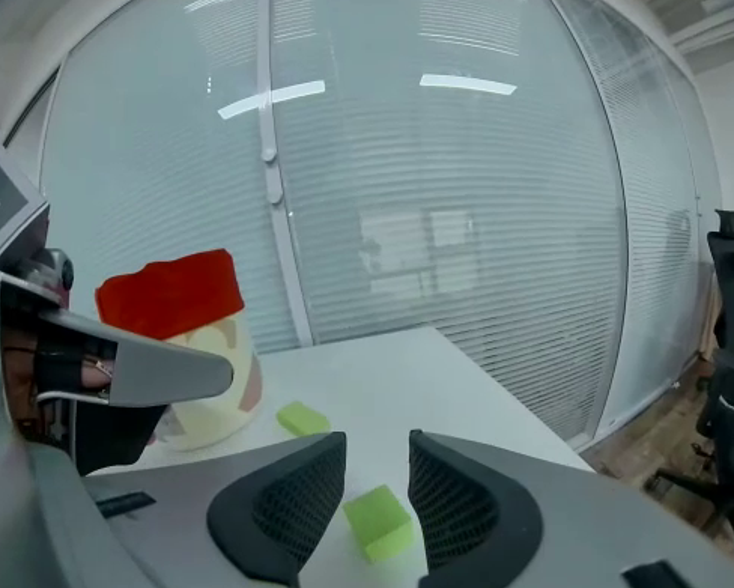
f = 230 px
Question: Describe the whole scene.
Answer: A gripper reaches over a table with small green blocks on it, and a pale round container with something red at its top stands to the left. Behind the table are glass partitions with blinds, and part of a black office chair shows on the right above a wooden floor.

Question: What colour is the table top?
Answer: The table top is white.

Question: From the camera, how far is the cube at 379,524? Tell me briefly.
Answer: Depth: 85 mm.

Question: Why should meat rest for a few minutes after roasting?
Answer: Resting helps the meat hold on to its juices when it is cut.

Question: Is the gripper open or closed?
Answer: The gripper is open, with a gap between its two black fingertips.

